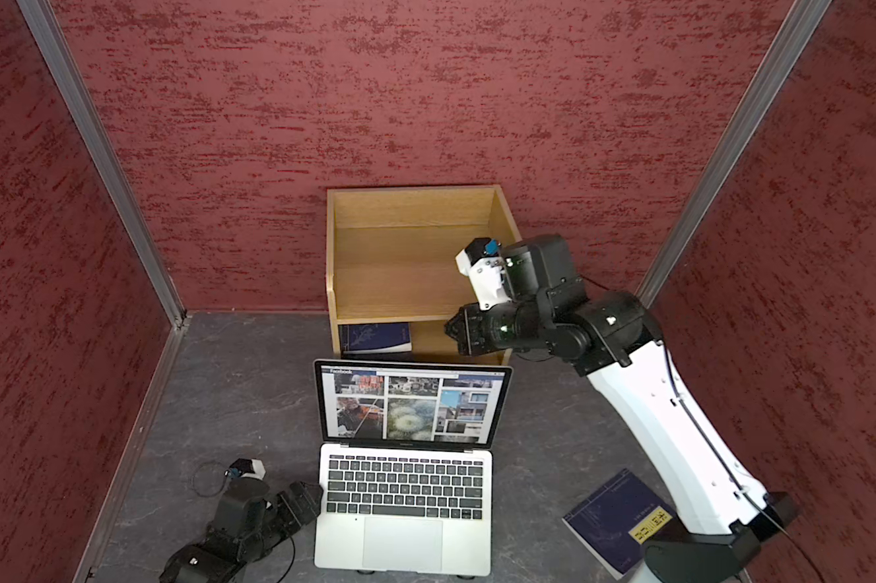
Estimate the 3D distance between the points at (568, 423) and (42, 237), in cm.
104.7
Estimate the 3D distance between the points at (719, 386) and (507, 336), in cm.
65.9
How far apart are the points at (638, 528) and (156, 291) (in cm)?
116.9
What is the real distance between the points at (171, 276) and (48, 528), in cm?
62.1
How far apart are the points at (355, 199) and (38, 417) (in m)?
0.651
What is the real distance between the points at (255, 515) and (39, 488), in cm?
40.8
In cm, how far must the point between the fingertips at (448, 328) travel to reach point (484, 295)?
10.9
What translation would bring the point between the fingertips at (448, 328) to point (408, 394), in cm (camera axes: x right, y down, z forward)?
-5.7, 10.1, 5.5
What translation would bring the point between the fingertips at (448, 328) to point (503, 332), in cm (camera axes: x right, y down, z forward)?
4.9, 1.4, -13.0
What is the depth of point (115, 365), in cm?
99.6
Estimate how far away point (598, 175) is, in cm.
97.3
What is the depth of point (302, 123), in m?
0.888
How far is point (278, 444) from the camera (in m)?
0.999
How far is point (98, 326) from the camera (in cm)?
94.3
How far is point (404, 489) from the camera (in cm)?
84.5
